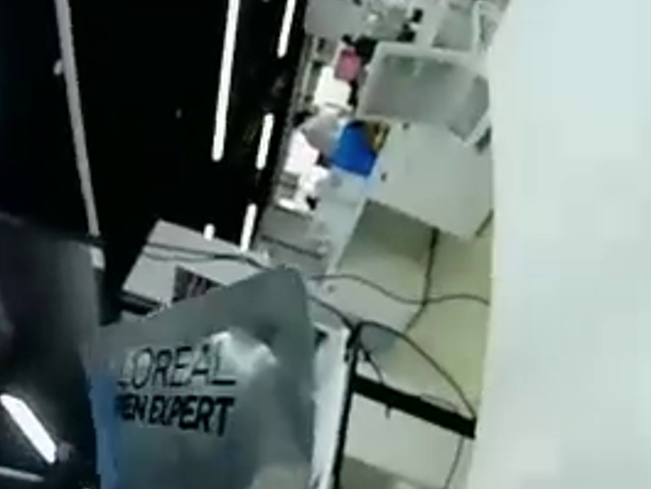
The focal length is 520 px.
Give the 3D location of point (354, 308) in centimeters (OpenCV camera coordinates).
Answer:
(23.1, 48.9, 404.0)

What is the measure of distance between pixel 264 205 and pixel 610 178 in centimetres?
560.3

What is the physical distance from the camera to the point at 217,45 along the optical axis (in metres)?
4.985

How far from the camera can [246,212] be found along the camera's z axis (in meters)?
5.901

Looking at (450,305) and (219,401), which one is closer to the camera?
(219,401)

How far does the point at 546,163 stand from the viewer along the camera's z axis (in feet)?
1.816

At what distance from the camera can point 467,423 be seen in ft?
2.732

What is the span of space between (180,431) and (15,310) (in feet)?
2.212

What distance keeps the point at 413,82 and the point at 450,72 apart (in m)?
0.147

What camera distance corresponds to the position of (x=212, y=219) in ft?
18.960

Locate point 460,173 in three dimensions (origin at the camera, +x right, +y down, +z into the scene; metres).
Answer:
(0.718, -0.398, 2.692)

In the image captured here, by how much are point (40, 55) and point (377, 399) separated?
280.7cm

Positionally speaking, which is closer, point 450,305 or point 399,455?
point 399,455

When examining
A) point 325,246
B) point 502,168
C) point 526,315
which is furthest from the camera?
point 325,246

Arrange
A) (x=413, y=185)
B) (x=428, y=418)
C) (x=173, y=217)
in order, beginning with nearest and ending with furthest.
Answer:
1. (x=428, y=418)
2. (x=413, y=185)
3. (x=173, y=217)

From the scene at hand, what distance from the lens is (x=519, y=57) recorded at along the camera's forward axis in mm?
779

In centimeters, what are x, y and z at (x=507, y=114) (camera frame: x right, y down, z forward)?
(28.6, -21.3, 76.5)

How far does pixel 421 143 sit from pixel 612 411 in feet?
8.009

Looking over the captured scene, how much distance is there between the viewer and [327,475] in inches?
19.37

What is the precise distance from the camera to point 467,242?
3.294 m

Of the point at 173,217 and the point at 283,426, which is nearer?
the point at 283,426

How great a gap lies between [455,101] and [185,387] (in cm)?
203.9

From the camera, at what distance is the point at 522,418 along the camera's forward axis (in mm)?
397
